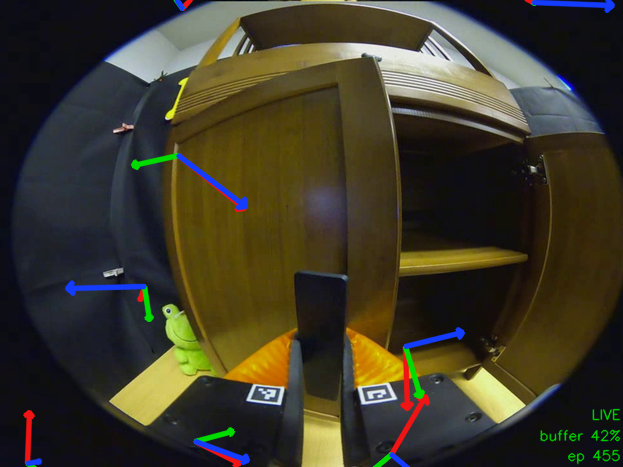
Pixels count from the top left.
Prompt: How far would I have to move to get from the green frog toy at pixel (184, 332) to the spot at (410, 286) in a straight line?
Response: 65.7 cm

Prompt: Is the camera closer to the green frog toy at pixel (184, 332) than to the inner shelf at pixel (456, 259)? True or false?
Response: false

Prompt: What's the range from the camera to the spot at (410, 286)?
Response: 58.8 cm

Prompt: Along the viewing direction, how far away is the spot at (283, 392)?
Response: 6.1 cm

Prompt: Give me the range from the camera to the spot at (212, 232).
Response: 19.6 cm

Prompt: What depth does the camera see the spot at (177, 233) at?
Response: 22.4 cm

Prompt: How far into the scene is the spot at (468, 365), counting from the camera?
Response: 25.2 cm

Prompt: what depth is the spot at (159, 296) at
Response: 70.1 cm

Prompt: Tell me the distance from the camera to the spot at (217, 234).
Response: 19.2 cm

